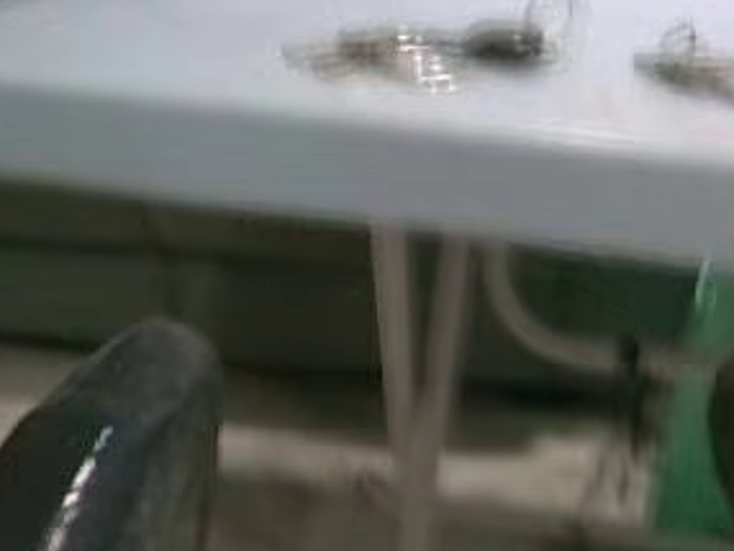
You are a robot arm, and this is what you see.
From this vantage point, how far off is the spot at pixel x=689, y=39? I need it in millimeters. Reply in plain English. Close to 480 mm.
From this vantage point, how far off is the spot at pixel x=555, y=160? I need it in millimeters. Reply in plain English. Close to 362 mm.
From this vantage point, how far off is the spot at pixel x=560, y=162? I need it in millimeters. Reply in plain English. Close to 361 mm.
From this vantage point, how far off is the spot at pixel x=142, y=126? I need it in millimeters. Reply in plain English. Close to 392 mm.
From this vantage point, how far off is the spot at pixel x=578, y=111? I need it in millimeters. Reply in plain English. Close to 378 mm.
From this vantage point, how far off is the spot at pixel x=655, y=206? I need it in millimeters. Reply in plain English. Close to 358 mm.
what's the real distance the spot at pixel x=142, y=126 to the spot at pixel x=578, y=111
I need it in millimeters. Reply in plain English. It's about 162 mm.
